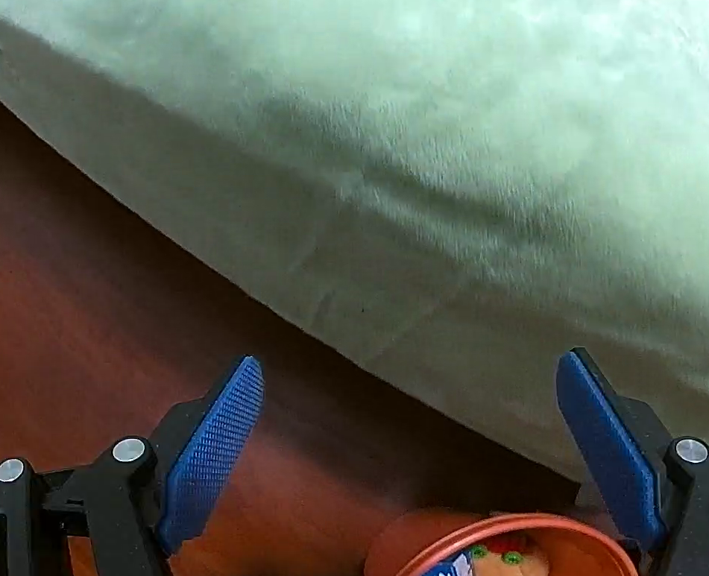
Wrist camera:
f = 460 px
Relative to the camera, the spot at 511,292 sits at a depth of 0.163 m.
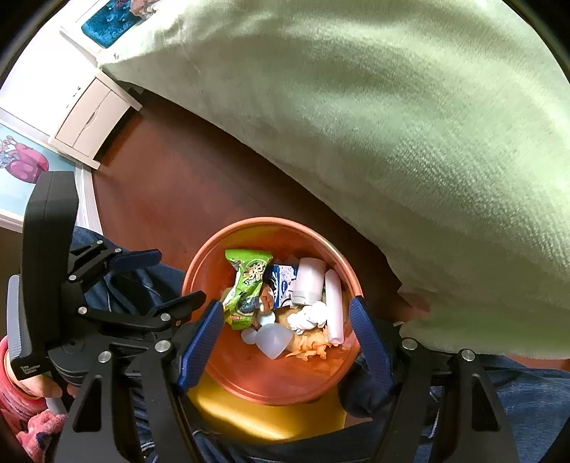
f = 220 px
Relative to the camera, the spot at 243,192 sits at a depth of 0.606 m.
